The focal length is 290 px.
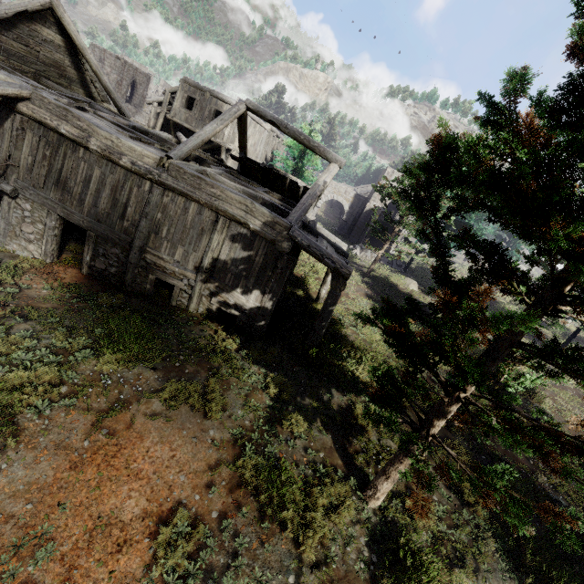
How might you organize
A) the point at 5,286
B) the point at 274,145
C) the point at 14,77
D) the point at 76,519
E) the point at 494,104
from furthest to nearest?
1. the point at 274,145
2. the point at 14,77
3. the point at 5,286
4. the point at 76,519
5. the point at 494,104

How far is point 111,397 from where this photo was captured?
6121mm

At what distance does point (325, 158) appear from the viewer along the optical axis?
1263 cm

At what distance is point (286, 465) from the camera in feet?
21.0

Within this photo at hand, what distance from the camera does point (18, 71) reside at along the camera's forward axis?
1250 cm

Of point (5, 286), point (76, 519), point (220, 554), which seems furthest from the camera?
point (5, 286)

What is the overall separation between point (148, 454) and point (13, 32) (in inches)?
683

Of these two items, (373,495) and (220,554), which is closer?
(220,554)

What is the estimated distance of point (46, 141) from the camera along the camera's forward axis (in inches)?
370

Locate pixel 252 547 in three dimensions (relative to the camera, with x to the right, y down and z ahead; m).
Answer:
(-0.69, 4.43, 5.05)

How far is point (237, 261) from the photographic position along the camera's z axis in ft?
32.2

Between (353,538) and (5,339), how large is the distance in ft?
27.4

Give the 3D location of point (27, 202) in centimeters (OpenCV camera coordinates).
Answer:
(-915, -311, 1011)

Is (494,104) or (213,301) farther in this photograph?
(213,301)

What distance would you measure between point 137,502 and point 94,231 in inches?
342

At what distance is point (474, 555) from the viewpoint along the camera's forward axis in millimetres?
6270

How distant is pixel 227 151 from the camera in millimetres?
25188

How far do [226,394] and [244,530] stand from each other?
2.87m

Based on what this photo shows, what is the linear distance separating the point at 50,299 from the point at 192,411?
599 cm

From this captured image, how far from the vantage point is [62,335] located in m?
7.08

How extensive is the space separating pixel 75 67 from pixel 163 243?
12.7 metres

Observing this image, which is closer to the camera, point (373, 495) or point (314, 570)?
point (314, 570)

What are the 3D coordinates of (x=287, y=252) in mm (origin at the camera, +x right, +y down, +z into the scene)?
(-133, -1284, 9445)
